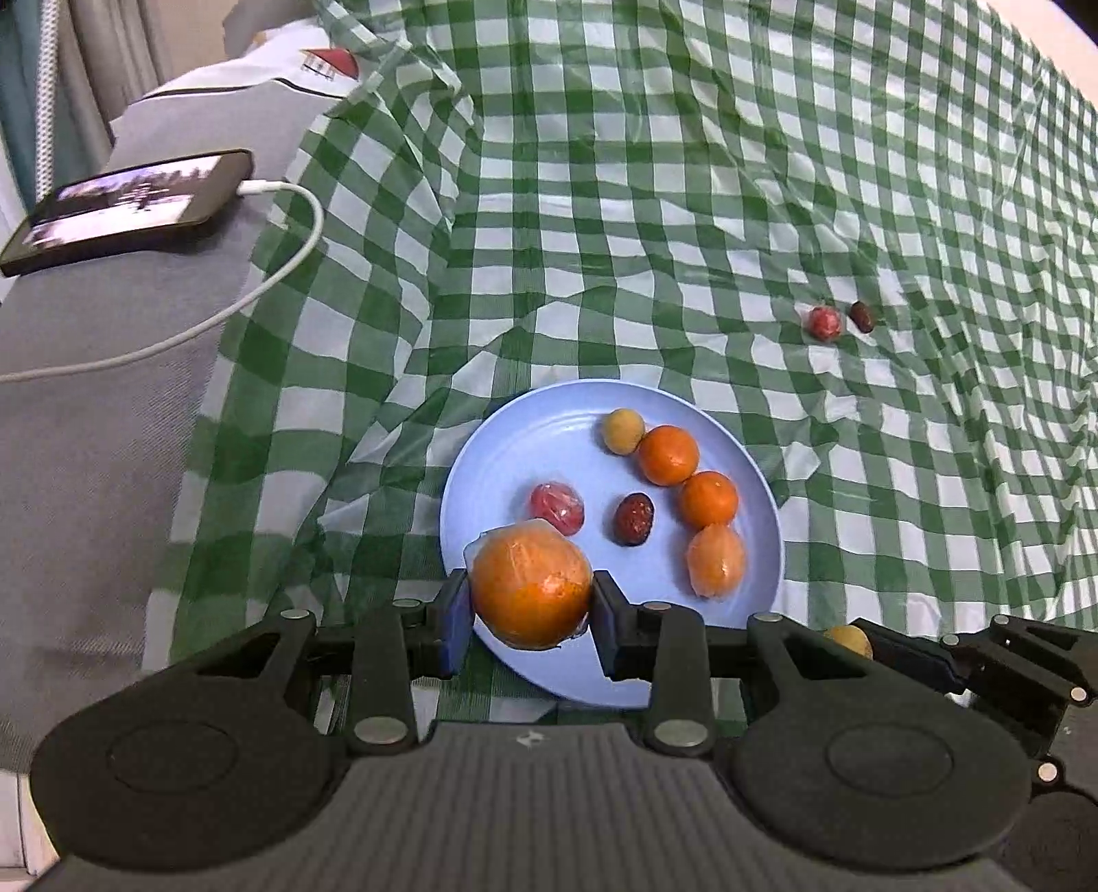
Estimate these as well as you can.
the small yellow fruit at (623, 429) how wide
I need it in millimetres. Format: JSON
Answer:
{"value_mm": 27}
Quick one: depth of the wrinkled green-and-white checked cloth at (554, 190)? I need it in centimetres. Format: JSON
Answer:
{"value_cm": 46.6}
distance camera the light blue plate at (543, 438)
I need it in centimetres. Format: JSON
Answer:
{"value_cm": 31.5}
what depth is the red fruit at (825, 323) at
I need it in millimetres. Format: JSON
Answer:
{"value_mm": 395}
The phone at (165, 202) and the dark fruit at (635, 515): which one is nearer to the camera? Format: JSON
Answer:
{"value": "phone"}
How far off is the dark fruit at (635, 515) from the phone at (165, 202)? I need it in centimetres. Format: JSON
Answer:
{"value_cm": 30.4}
